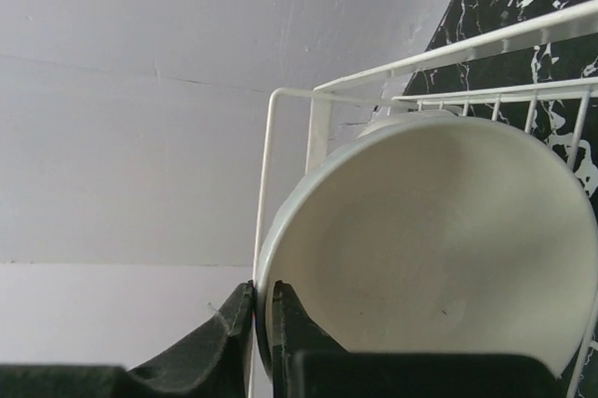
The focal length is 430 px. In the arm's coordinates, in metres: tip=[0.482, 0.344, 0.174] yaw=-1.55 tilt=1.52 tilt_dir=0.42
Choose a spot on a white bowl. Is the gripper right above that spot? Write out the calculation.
White bowl: pixel (430, 244)
Going straight down, the gripper lands at: (574, 299)
Gap right in the image ~ -0.014 m
Gap up in the image ~ 0.025 m
Image right, in the arm's axes = (cos(yaw), sin(yaw)) = (cos(-1.55), sin(-1.55)) = (0.021, -1.000)
Image up, in the arm's axes = (-sin(yaw), cos(yaw)) = (1.000, 0.021)
Move = gap right * image right + gap up * image up = -0.014 * (0.021, -1.000) + 0.025 * (1.000, 0.021) = (0.025, 0.015) m
Goal = tip + move = (0.482, 0.344) + (0.025, 0.015) = (0.507, 0.359) m
Distance to move = sqrt(0.025**2 + 0.015**2) = 0.029 m
Lined up (within 0.02 m)? 0.029 >= 0.02, so no
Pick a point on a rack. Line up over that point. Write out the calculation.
Rack: pixel (586, 89)
Going straight down, the gripper lands at: (574, 299)
Gap right in the image ~ -0.004 m
Gap up in the image ~ 0.103 m
Image right, in the arm's axes = (cos(yaw), sin(yaw)) = (cos(-1.55), sin(-1.55)) = (0.021, -1.000)
Image up, in the arm's axes = (-sin(yaw), cos(yaw)) = (1.000, 0.021)
Move = gap right * image right + gap up * image up = -0.004 * (0.021, -1.000) + 0.103 * (1.000, 0.021) = (0.103, 0.006) m
Goal = tip + move = (0.482, 0.344) + (0.103, 0.006) = (0.585, 0.350) m
Distance to move = sqrt(0.103**2 + 0.006**2) = 0.103 m
Lined up before moving (within 0.02 m)? 0.103 >= 0.02, so no
